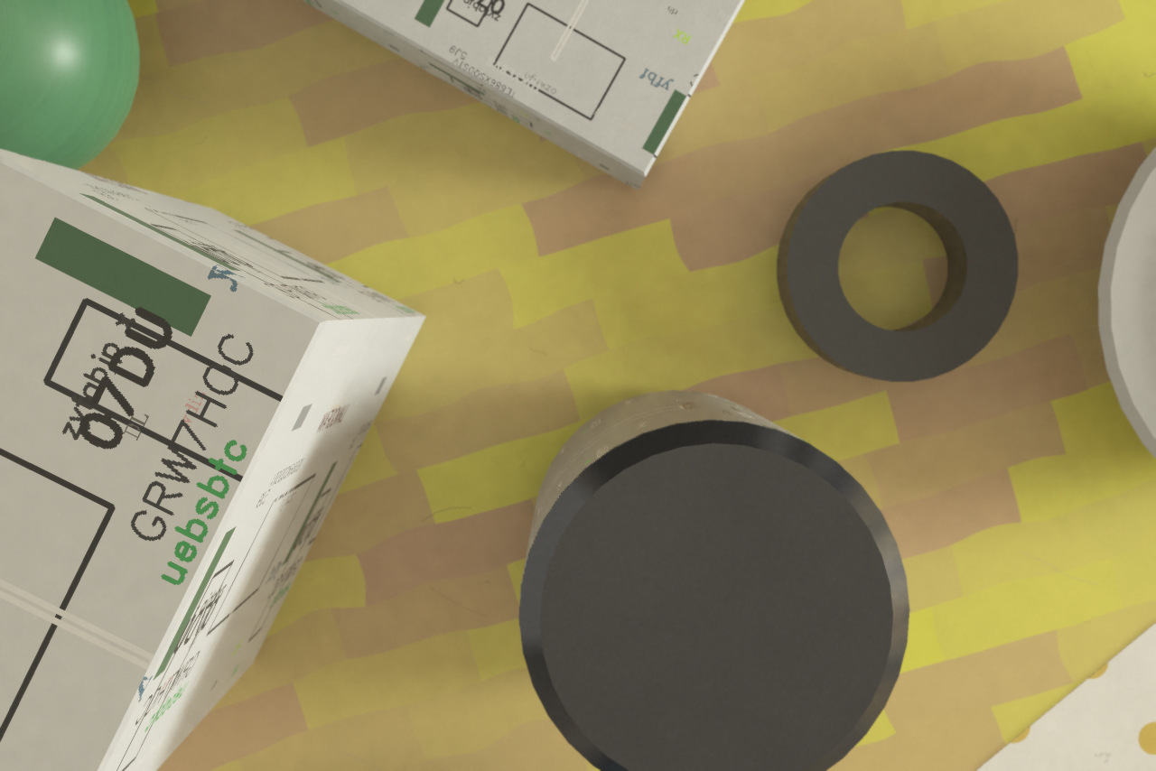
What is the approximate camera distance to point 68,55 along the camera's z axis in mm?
320

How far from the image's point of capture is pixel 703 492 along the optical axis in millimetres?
270

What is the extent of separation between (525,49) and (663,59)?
0.032 m

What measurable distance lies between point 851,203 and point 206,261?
185 millimetres

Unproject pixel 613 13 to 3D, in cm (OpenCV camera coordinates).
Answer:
(0.8, -8.6, 33.5)

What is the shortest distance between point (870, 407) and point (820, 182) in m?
0.060

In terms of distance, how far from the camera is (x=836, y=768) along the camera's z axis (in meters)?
0.385

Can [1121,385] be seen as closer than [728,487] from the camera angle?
No

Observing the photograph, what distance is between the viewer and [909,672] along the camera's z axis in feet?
1.259

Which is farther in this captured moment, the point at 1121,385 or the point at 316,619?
the point at 316,619

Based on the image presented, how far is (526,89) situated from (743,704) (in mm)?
149

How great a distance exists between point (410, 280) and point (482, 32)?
0.072m

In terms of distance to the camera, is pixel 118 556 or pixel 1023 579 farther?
pixel 1023 579

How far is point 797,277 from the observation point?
359 millimetres

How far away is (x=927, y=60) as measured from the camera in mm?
375

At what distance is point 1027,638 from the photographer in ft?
1.258

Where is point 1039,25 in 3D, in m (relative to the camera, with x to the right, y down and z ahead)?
(0.119, -0.093, 0.375)

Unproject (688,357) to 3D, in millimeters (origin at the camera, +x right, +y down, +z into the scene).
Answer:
(29, -7, 379)

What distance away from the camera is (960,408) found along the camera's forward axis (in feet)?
1.247

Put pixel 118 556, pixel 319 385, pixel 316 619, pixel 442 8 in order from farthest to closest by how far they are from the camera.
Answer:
pixel 316 619
pixel 442 8
pixel 319 385
pixel 118 556

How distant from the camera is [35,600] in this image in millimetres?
226

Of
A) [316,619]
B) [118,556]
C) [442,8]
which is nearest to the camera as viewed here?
[118,556]

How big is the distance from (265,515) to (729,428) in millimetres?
87
